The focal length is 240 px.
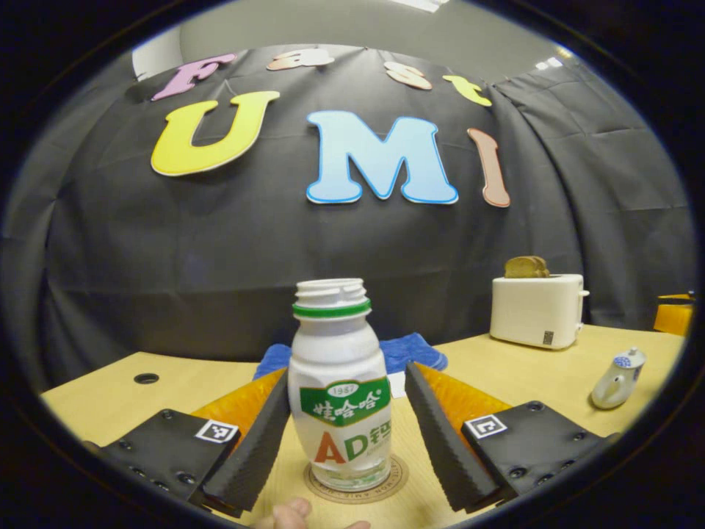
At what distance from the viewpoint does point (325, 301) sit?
10.0 centimetres

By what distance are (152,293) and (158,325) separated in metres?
0.09

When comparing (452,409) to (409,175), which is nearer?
(452,409)

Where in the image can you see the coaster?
(358, 497)

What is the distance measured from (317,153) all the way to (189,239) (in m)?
0.36

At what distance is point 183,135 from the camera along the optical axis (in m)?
0.40

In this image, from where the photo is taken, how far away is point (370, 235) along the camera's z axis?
19.45 inches

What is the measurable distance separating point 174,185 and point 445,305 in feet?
2.38

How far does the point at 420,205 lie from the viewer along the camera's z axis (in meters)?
0.52

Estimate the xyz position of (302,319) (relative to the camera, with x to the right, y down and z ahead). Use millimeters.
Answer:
(-23, 28, 101)

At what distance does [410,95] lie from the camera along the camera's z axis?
558 mm

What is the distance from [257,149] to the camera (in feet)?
1.49

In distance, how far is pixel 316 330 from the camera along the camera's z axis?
0.329 ft

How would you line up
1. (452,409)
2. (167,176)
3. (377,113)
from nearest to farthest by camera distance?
(452,409) < (167,176) < (377,113)

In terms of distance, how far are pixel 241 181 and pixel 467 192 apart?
0.57m

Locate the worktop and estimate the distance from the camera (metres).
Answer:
(505, 371), 0.306 metres

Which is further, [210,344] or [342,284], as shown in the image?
[210,344]

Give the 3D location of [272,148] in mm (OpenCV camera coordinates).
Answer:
(-183, -308, 464)

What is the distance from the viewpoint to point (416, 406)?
0.335 ft
